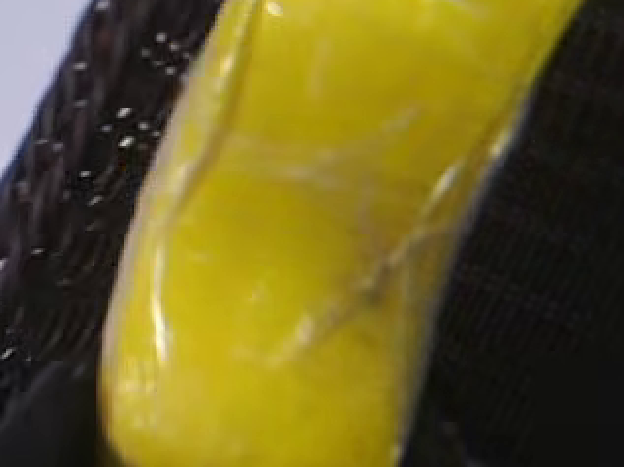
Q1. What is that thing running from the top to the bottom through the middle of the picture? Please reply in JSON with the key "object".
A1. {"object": "a glossy yellow item with scratch-like or crease-like marks, exact identity unclear"}

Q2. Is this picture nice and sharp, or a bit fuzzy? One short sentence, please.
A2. It is rather soft and blurry, with little fine detail.

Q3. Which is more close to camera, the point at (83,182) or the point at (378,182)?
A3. point at (378,182)

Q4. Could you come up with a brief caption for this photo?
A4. Glossy yellow object against dark, textured material

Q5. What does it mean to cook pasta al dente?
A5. Cooked but still firm to bite

